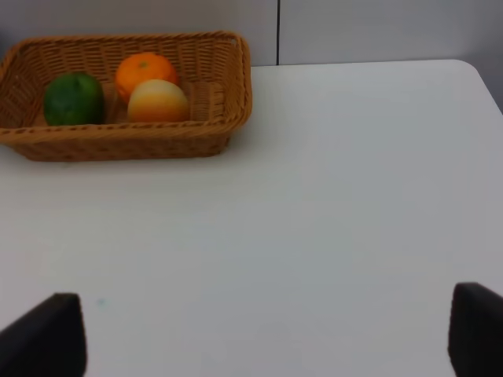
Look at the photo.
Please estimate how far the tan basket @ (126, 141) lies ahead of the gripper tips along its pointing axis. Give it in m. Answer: It's 0.391 meters.
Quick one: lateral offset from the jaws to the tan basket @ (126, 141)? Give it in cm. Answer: Around 13.6 centimeters to the left.
